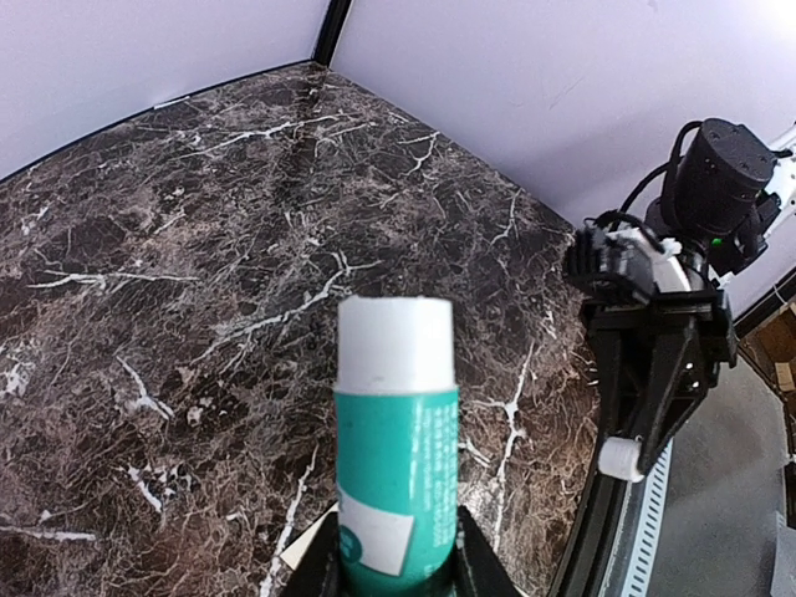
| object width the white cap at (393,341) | 2 centimeters |
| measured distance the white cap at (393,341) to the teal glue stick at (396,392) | 1 centimeter |
